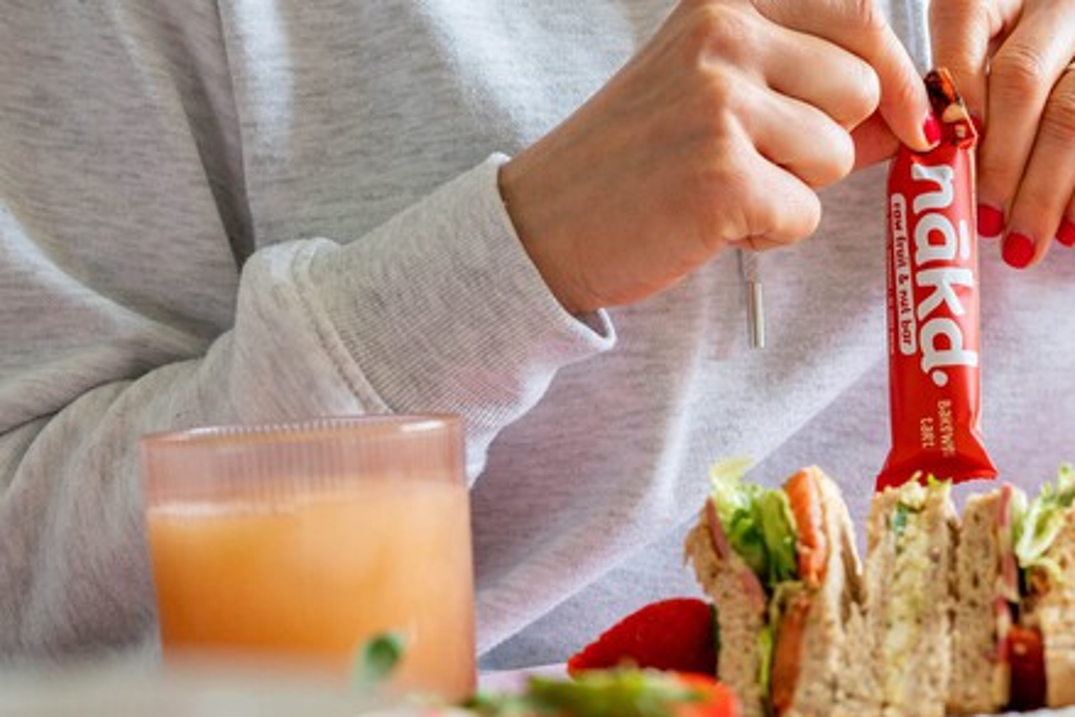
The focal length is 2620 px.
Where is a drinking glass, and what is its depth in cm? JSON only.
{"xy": [317, 542], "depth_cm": 63.8}
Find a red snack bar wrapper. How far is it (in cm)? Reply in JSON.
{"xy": [936, 304], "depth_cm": 83.0}
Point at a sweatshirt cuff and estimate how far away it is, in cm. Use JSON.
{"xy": [451, 307], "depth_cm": 80.8}
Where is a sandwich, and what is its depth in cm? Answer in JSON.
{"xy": [787, 598], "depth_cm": 66.9}
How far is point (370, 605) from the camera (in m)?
0.645
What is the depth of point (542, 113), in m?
0.960
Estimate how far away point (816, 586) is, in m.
0.667
